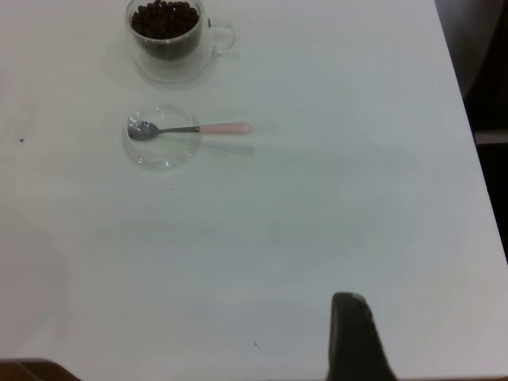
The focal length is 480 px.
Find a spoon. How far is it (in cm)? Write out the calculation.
Location: (140, 130)
Edges: (128, 130), (250, 130)
Size in pixels = 250 − 128 = 122 px
True size ≈ 14.0 cm
Distance from the camera = focal length × true size ÷ size in pixels = 480 × 14.0 ÷ 122 = 55.1 cm
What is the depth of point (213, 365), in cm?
43.9
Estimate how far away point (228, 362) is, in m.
0.440
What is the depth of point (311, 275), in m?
0.478
